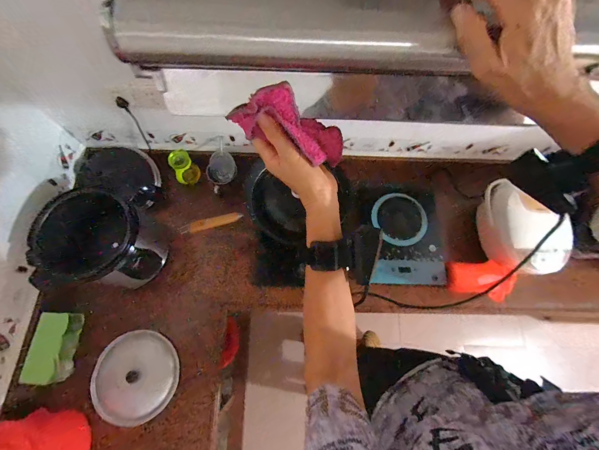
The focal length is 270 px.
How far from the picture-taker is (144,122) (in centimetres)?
95.1

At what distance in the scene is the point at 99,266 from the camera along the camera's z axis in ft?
3.007

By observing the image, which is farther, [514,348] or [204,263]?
[514,348]

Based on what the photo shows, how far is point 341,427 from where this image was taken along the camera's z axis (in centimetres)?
24.1

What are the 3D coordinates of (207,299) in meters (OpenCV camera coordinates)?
(-0.334, 0.270, 0.975)

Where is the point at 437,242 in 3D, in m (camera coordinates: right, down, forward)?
(0.521, 0.065, 1.005)

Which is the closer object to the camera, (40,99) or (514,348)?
(40,99)

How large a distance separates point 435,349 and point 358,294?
45.43 inches

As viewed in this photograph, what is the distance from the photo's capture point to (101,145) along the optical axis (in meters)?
1.022

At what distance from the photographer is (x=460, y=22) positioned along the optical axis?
23.8 cm

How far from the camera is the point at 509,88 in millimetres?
238

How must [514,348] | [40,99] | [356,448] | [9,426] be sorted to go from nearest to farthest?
1. [356,448]
2. [9,426]
3. [40,99]
4. [514,348]

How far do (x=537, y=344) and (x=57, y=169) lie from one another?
2.553m

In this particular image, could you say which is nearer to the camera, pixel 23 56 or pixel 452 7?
pixel 452 7

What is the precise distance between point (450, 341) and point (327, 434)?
1865mm

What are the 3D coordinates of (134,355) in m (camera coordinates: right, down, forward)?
(-0.542, 0.428, 0.875)

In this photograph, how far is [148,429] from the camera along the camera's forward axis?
31.88 inches

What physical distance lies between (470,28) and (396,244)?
0.832 meters

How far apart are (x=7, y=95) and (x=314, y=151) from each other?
1055mm

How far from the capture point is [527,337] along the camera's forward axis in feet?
5.356

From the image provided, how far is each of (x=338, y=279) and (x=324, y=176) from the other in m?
0.127

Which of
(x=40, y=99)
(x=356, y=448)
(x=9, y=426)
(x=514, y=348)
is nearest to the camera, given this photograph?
(x=356, y=448)

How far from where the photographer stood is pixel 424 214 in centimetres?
102.4
